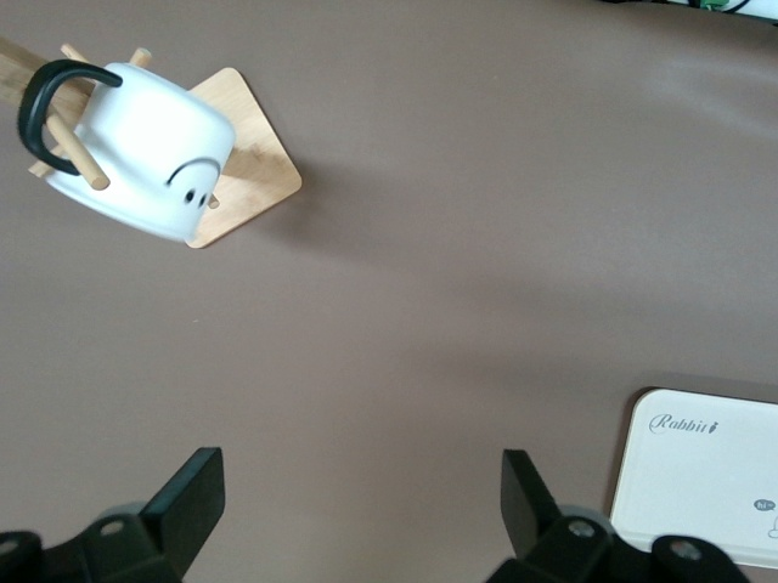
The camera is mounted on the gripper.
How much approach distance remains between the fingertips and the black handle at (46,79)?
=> around 98 mm
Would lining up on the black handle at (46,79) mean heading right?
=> no
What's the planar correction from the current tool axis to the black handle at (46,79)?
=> left: 173 mm; up: 169 mm
